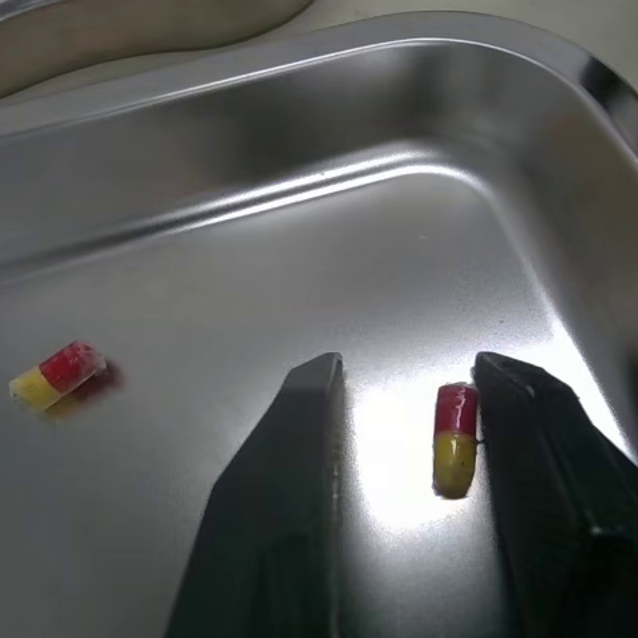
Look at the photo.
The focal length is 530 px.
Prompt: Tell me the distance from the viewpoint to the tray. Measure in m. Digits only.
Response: 0.131

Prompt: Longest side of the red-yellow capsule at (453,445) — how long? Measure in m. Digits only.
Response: 0.021

